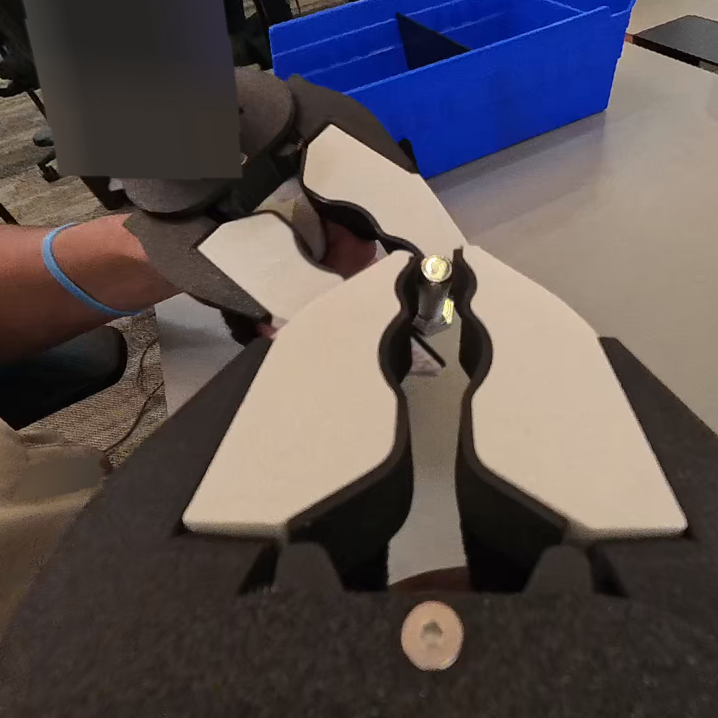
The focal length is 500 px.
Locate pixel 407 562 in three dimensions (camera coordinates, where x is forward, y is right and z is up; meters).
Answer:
(0.241, 0.027, -0.091)

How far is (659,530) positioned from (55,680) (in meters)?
0.068

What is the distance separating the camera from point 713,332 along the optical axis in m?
0.262

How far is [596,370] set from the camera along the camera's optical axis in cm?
8.2

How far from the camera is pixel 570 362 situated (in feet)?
0.276

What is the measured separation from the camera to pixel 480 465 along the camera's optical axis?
0.234 feet

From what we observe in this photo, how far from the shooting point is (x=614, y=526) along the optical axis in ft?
0.203

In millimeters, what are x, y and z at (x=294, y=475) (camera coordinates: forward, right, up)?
(75, -8, -15)

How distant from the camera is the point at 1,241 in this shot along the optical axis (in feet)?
1.055

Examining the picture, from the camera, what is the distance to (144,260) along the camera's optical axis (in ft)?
0.952

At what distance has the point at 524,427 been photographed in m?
0.075

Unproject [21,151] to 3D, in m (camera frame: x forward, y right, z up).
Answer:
(2.674, -1.630, 1.066)

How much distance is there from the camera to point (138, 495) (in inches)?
2.97
